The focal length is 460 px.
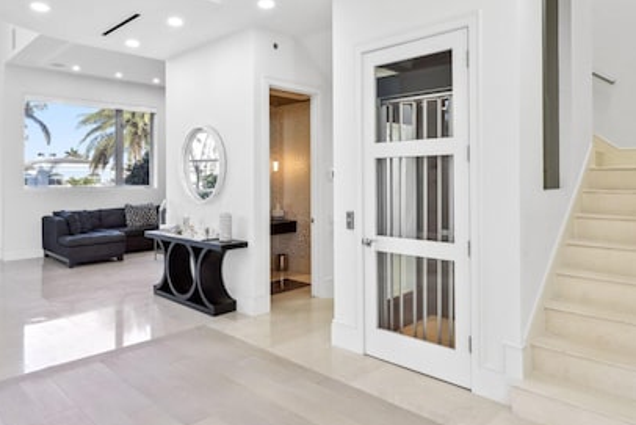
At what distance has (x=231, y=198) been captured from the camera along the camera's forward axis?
16.2 ft

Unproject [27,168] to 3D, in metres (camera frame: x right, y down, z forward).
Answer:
(-5.14, -0.78, 7.89)

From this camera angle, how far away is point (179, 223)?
5.63m

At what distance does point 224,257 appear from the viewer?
508 centimetres

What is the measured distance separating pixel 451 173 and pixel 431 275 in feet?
2.41

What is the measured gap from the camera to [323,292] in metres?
5.45

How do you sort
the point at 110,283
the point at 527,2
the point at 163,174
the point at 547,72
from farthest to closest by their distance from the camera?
the point at 163,174
the point at 110,283
the point at 547,72
the point at 527,2

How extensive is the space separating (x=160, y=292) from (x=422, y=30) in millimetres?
4035

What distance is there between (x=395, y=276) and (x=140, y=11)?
3.27 meters

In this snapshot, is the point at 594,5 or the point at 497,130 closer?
the point at 497,130

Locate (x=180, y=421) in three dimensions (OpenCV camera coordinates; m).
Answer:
(-0.79, 1.18, 2.69)

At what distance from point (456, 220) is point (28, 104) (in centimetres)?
787

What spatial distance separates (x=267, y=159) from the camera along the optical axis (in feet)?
15.8

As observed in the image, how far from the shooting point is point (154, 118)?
9360 millimetres

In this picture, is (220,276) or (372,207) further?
(220,276)

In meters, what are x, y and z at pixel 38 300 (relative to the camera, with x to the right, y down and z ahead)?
(-3.20, 0.99, 5.20)

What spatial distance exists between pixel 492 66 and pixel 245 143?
8.57ft

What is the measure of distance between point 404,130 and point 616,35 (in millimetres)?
3470

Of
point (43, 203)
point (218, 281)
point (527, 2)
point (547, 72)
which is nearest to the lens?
point (527, 2)

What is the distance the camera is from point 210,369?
3.39m

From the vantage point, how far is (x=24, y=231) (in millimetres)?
7808

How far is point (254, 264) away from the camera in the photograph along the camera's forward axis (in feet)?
15.6
